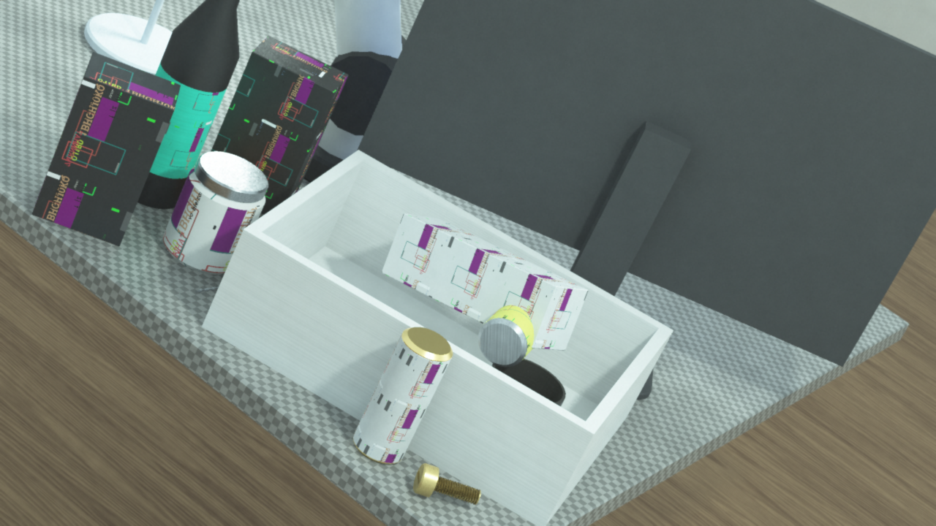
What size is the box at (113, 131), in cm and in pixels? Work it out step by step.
Actual size ≈ 18.0 cm
Opposite edges: (76, 230), (138, 68)
Size in pixels = √((138 − 76)² + (230 − 68)²) = 173 px
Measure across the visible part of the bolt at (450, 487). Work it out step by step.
Actual size ≈ 6.7 cm
Opposite edges: (415, 476), (479, 497)
Size in pixels = √((479 − 415)² + (497 − 476)²) = 67 px
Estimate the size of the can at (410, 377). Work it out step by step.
Actual size ≈ 14.1 cm
Opposite edges: (370, 459), (434, 331)
Size in pixels = √((434 − 370)² + (459 − 331)²) = 143 px
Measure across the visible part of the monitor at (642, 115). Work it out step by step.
Actual size ≈ 60.3 cm
Opposite edges: (417, 15), (917, 238)
Size in pixels = √((917 − 417)² + (238 − 15)²) = 547 px
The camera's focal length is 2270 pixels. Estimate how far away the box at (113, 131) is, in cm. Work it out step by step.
Distance = focal length × actual size ÷ size in pixels = 2270 × 18.0 ÷ 173 = 236.2 cm
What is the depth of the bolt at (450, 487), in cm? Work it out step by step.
Distance = focal length × actual size ÷ size in pixels = 2270 × 6.7 ÷ 67 = 227.0 cm
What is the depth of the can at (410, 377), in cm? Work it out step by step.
Distance = focal length × actual size ÷ size in pixels = 2270 × 14.1 ÷ 143 = 223.8 cm
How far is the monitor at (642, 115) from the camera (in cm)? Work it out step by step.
Distance = focal length × actual size ÷ size in pixels = 2270 × 60.3 ÷ 547 = 250.2 cm
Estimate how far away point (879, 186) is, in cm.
249.1
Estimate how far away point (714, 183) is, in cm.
251.0
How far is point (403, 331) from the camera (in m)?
2.219
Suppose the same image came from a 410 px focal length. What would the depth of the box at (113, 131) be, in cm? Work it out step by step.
Distance = focal length × actual size ÷ size in pixels = 410 × 18.0 ÷ 173 = 42.7 cm
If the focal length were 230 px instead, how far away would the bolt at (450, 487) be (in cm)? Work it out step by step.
Distance = focal length × actual size ÷ size in pixels = 230 × 6.7 ÷ 67 = 23.0 cm
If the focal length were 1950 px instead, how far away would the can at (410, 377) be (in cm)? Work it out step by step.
Distance = focal length × actual size ÷ size in pixels = 1950 × 14.1 ÷ 143 = 192.3 cm
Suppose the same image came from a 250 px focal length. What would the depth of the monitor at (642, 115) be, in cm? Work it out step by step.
Distance = focal length × actual size ÷ size in pixels = 250 × 60.3 ÷ 547 = 27.6 cm
